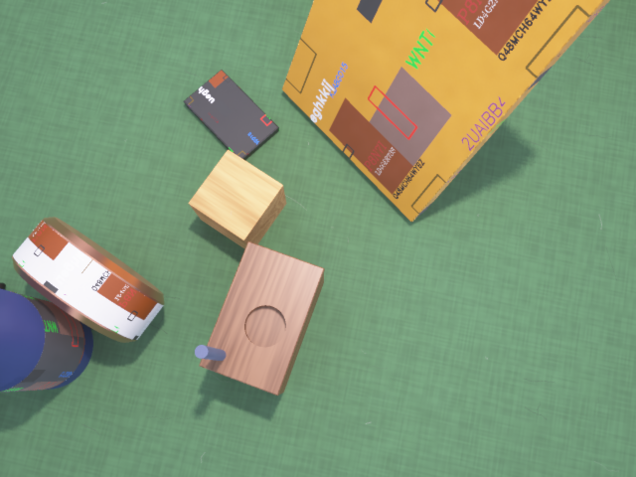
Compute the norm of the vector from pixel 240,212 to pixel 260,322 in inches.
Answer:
2.8 inches
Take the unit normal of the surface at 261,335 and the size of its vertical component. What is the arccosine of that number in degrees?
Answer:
0°
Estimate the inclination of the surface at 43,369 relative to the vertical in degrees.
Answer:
0°
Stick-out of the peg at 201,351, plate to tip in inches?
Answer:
2.2 inches
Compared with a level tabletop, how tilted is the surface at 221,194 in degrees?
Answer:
0°
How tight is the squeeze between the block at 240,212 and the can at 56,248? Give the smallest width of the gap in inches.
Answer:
2.1 inches
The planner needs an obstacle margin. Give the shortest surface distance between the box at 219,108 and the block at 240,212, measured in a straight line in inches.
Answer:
0.2 inches
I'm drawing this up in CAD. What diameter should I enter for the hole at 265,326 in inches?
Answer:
0.9 inches
